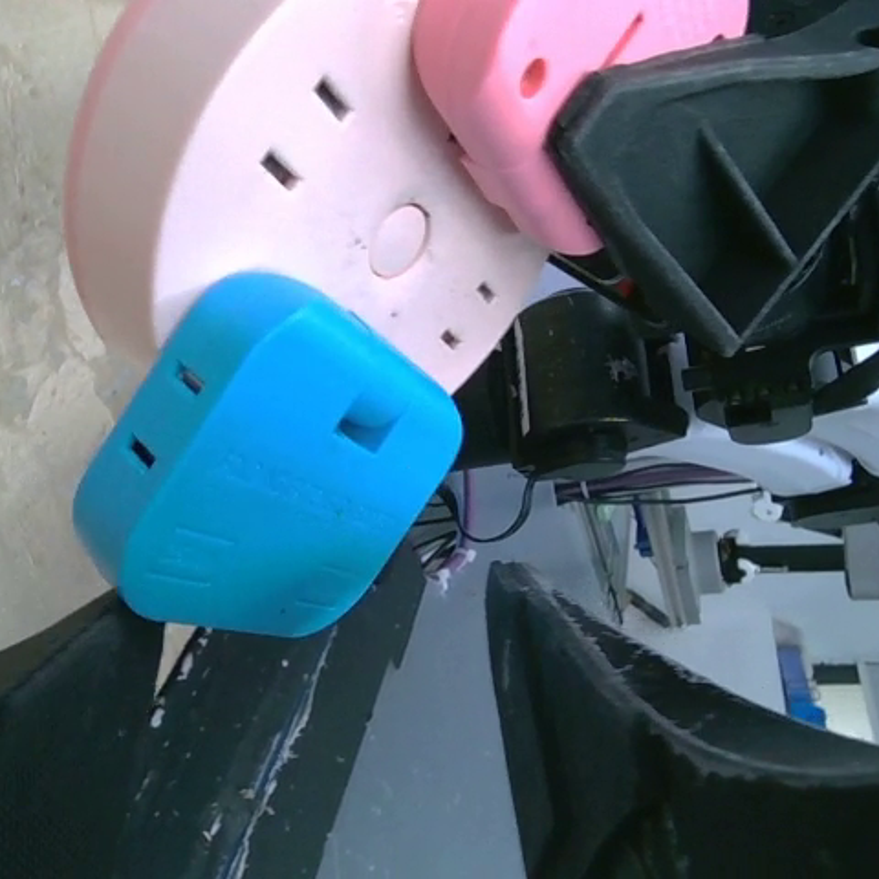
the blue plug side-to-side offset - left: 9 mm
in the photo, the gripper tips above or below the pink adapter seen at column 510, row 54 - below
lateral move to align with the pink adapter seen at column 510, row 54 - right: 26 mm
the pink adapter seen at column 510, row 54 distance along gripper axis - 31 mm
